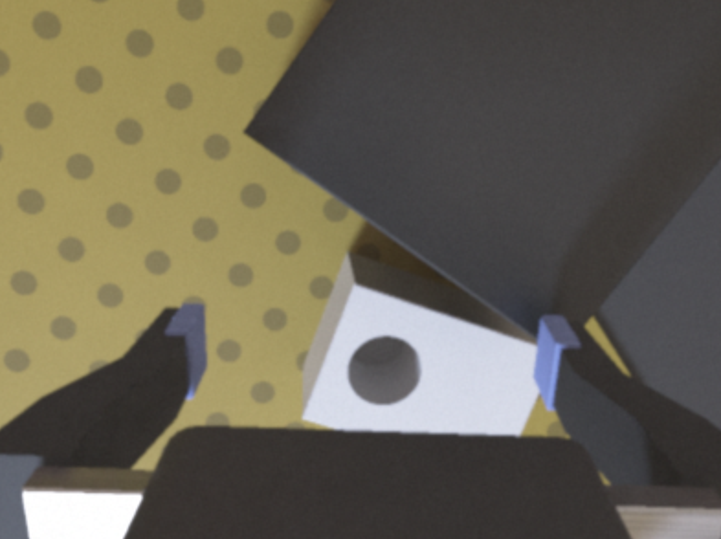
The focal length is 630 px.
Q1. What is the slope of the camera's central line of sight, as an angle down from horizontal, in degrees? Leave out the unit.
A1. 73

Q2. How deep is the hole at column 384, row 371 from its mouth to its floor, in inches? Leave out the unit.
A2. 1.2

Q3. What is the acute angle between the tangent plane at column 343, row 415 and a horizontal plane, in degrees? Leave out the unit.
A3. 0

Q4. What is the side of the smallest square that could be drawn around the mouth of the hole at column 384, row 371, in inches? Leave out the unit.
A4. 0.9

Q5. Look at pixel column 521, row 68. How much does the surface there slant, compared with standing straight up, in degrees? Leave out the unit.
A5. 90

